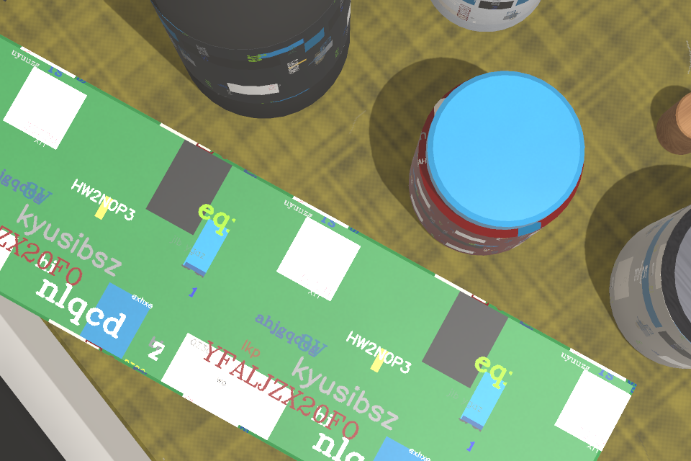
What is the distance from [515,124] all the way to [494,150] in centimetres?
1.3

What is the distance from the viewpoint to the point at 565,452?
0.371 meters

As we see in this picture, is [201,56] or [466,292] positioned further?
[201,56]

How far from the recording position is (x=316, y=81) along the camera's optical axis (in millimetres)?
658

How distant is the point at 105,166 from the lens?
14.85 inches

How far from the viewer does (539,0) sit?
0.688m

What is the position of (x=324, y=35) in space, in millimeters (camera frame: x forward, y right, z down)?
(588, -8, -72)

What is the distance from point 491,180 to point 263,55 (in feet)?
0.311

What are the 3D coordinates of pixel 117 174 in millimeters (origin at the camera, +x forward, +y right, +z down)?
(377, -54, -13)

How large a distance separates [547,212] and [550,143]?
0.025 metres

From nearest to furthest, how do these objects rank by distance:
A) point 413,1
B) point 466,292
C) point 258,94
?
point 466,292
point 258,94
point 413,1

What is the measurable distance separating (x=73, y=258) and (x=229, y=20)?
0.519 feet

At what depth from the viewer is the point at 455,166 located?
0.583m

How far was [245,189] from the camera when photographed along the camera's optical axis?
1.236ft

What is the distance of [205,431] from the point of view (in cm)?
68.8

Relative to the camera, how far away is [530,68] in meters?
0.703

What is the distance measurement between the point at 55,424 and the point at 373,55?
894mm

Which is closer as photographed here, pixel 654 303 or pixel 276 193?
pixel 276 193

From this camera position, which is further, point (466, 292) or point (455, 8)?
point (455, 8)

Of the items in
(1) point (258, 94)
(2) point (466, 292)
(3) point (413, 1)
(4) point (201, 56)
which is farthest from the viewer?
(3) point (413, 1)

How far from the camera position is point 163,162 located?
0.377 meters

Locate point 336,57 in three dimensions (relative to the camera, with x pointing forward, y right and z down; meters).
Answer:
(0.654, -0.004, -0.071)

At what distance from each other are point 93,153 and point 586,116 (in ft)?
1.198
